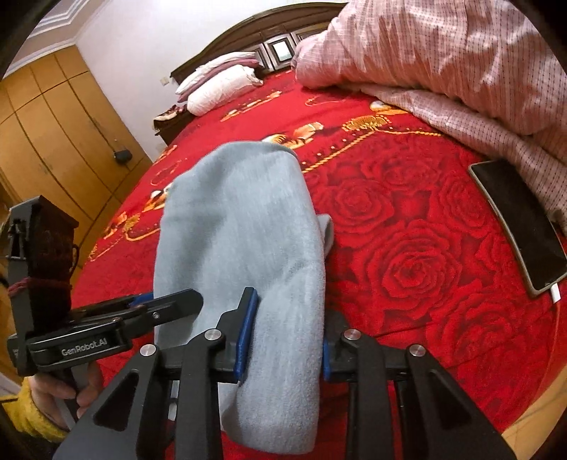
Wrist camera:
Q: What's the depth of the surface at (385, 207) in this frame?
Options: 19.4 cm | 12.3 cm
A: 19.4 cm
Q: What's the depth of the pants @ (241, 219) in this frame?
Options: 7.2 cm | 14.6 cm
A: 14.6 cm
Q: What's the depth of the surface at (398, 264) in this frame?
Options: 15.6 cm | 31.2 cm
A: 15.6 cm
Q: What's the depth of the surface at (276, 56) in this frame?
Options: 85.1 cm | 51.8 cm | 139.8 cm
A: 139.8 cm
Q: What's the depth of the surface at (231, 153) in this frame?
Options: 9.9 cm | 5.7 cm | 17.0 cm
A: 17.0 cm
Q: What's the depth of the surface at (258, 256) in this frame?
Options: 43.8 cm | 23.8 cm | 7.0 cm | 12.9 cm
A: 12.9 cm
